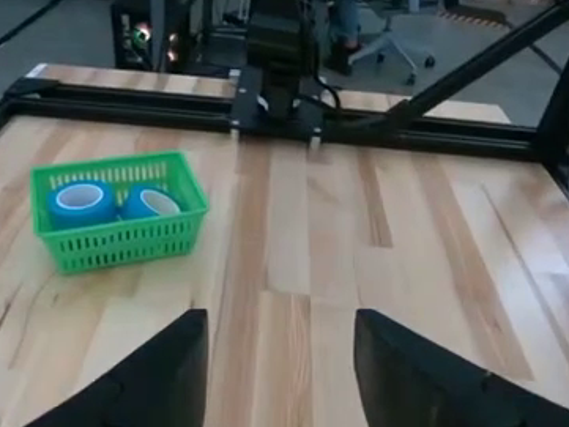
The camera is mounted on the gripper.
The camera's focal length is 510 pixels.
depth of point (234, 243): 508 mm.
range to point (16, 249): 463 mm.
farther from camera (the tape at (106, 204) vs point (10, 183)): Point (10, 183).
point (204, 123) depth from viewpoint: 694 mm.
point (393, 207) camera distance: 594 mm.
